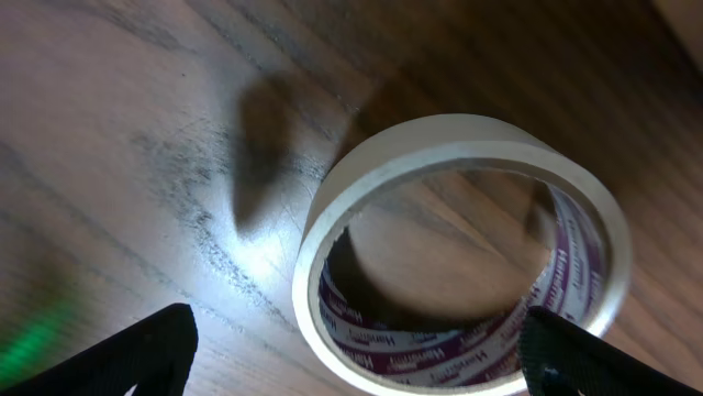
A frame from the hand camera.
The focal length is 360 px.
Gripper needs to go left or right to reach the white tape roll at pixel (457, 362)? The answer is right.
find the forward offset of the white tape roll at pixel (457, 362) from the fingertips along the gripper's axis Around 14 mm forward.
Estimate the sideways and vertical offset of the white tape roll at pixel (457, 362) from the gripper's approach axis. Move 36 mm right and 32 mm down.
